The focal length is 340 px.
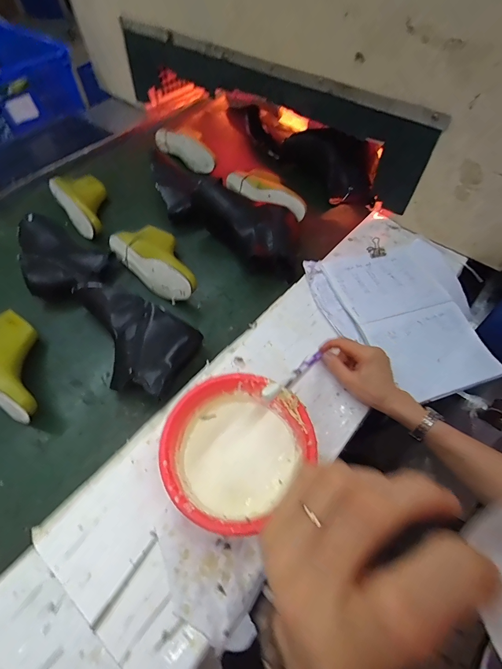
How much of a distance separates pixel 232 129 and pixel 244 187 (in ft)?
1.22

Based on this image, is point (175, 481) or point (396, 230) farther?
point (396, 230)

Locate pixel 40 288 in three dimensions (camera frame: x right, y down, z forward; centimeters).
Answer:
(-40.8, -9.0, 65.5)

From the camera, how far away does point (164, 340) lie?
56.6cm

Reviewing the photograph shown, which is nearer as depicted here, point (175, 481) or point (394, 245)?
point (175, 481)

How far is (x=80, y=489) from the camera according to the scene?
46.8cm

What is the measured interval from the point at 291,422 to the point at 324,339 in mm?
175

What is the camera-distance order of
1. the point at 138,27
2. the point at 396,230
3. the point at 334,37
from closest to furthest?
the point at 334,37 → the point at 396,230 → the point at 138,27

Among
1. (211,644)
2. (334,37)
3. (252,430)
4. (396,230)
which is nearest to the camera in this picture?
(211,644)

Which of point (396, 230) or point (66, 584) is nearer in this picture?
point (66, 584)

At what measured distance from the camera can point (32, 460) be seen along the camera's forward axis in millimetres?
516

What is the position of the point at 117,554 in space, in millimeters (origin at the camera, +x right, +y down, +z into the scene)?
(-165, 272, 418)

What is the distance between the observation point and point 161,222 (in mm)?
801

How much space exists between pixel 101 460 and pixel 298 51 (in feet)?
2.94

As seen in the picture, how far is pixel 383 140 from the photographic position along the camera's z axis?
2.287 ft

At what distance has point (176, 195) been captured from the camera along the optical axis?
0.79 meters

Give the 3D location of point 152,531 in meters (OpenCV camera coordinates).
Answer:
(-0.126, 0.251, 0.431)

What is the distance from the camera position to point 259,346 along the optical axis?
585 mm

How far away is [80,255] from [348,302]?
554 mm

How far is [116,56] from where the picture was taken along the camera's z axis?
3.361ft

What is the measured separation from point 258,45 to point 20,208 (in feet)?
2.27

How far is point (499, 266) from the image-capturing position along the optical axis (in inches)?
27.40

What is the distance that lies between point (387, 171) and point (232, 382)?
642 millimetres
